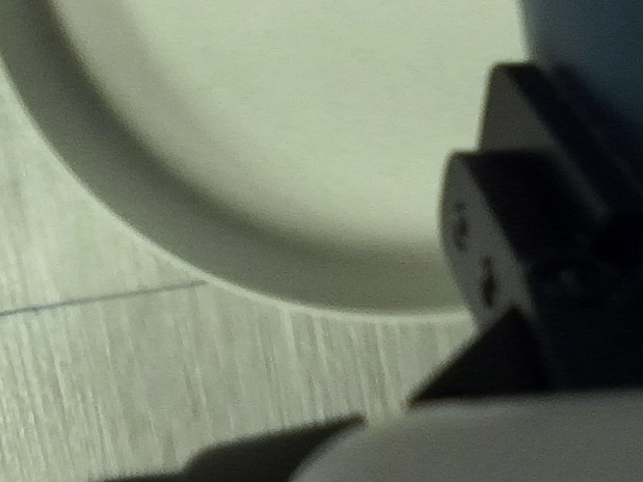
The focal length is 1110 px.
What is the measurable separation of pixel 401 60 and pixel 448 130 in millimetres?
26

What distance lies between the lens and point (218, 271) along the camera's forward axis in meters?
0.333

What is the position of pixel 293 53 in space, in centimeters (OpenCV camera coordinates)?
(-0.9, -5.6, 33.4)

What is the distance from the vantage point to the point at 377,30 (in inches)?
13.17

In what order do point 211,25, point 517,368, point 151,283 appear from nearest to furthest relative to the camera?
point 517,368
point 211,25
point 151,283

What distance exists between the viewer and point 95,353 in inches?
14.39

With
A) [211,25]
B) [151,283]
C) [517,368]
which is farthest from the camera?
[151,283]

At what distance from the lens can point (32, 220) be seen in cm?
34.7

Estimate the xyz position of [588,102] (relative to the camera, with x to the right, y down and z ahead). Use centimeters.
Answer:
(3.2, -1.7, 14.2)

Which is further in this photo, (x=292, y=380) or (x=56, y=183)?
(x=292, y=380)

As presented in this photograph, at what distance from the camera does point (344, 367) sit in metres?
0.376

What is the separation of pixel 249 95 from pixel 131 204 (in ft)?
0.160

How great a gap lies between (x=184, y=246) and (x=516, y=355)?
0.222m

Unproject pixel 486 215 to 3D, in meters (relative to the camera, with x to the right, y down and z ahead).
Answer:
(0.020, -0.003, 0.143)

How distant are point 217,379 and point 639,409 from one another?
0.291 meters

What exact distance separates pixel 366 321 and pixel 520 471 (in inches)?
10.19

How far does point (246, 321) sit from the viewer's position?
1.202 ft

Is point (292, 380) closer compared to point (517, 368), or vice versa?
point (517, 368)

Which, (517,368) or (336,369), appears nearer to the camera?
(517,368)

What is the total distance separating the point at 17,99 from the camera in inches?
12.08

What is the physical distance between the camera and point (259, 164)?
1.133ft

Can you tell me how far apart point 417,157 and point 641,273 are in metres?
0.222

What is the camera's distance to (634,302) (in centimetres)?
12.4
